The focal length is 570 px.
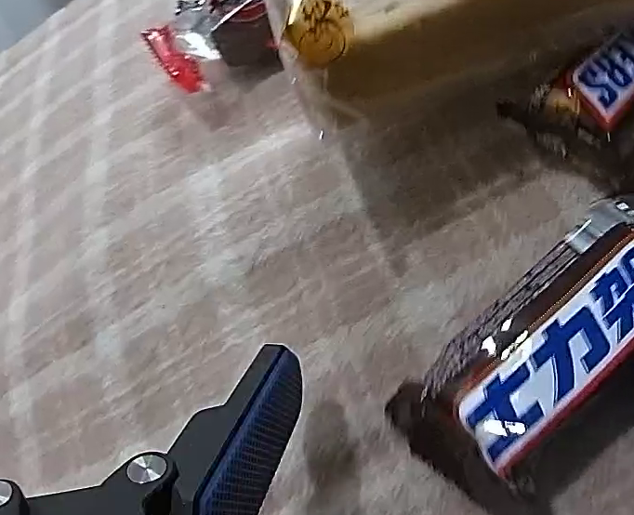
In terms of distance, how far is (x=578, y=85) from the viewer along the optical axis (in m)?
0.12

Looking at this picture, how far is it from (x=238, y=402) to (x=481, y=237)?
0.243 ft

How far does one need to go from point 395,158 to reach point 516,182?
0.119 ft

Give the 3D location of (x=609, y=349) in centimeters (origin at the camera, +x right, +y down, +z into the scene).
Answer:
(5.2, 1.8, 9.4)

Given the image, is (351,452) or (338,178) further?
(338,178)

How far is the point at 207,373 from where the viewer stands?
154mm

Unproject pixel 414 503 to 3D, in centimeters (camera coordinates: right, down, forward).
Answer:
(1.8, 5.4, 11.6)

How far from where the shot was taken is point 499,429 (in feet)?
0.32

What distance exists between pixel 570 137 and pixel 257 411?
9.5 centimetres

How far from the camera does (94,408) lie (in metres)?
0.17

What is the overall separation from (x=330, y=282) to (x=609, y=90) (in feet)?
0.28

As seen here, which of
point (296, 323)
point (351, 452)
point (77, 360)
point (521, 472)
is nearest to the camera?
point (521, 472)

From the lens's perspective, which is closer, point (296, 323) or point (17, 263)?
point (296, 323)

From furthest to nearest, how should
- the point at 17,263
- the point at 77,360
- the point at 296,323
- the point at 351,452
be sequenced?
the point at 17,263 > the point at 77,360 > the point at 296,323 > the point at 351,452

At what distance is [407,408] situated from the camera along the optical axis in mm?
121

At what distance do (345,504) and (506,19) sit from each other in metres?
0.12

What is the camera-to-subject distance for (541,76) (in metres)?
0.13

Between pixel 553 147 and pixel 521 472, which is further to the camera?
pixel 553 147

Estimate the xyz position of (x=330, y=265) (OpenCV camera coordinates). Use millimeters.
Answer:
(4, 2, 153)

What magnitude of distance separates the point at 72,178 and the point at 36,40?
168mm

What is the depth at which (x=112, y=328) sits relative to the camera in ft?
0.58

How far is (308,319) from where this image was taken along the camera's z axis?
148 millimetres

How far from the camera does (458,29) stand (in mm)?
118
